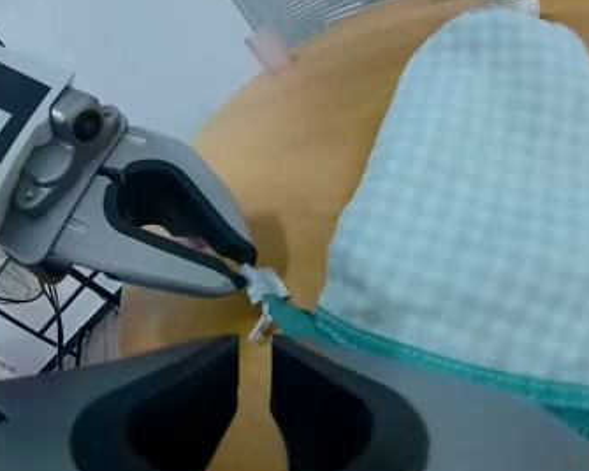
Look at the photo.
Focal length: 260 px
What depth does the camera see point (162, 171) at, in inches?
Point (162, 171) sits about 5.6 inches away.
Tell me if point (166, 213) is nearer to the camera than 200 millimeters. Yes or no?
yes
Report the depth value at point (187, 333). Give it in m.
I'd say 0.187 meters.
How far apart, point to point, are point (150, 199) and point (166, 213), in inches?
Roughly 0.6 inches.
